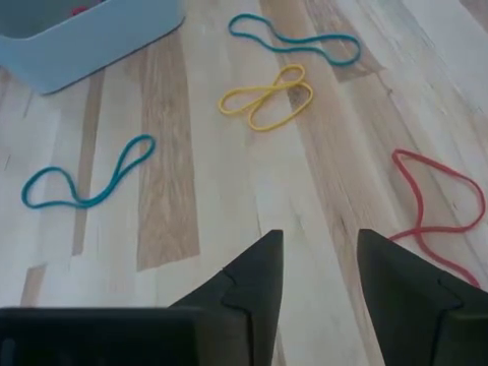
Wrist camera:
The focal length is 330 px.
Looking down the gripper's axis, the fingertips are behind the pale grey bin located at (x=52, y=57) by 23.9 cm.
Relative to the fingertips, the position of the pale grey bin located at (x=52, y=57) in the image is higher.
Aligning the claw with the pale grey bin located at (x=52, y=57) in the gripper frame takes 23.9 cm to the left and 6.0 cm up.
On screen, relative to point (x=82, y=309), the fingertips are higher.
